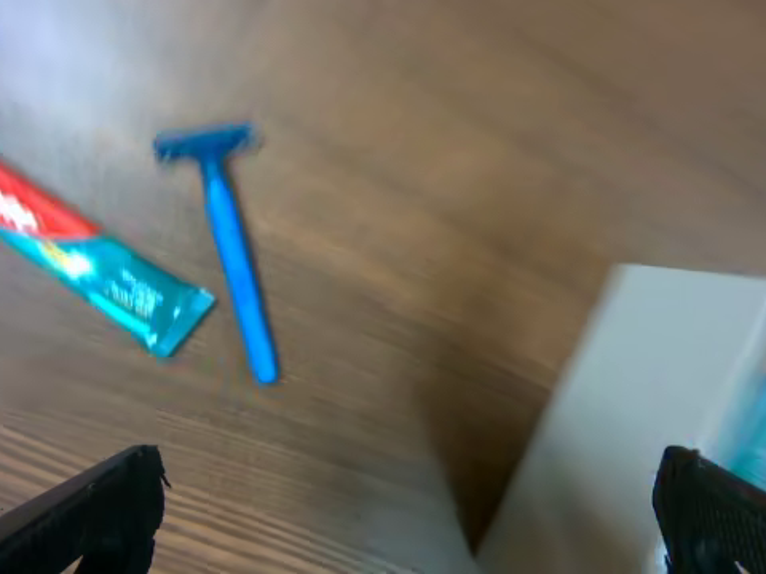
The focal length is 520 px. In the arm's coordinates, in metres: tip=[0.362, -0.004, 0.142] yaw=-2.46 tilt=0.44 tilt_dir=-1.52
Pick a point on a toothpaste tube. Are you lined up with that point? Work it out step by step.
Toothpaste tube: at (144, 297)
Spot straight below the gripper: (321, 324)
Offset right in the image ≈ -0.074 m
Offset up in the image ≈ 0.016 m
Image right, in the arm's axes = (cos(yaw), sin(yaw)) = (cos(-2.46), sin(-2.46)) = (-0.777, -0.630)
Image up, in the arm's axes = (-sin(yaw), cos(yaw)) = (0.630, -0.777)
Move = offset right × image right + offset up × image up = -0.074 × (-0.777, -0.630) + 0.016 × (0.630, -0.777) = (0.068, 0.034) m
New position = tip + move = (0.362, -0.004) + (0.068, 0.034) = (0.430, 0.030) m
Distance to move = √(0.068² + 0.034²) = 0.076 m
Lined up (within 0.02 m)? 0.076 ≥ 0.02, so no
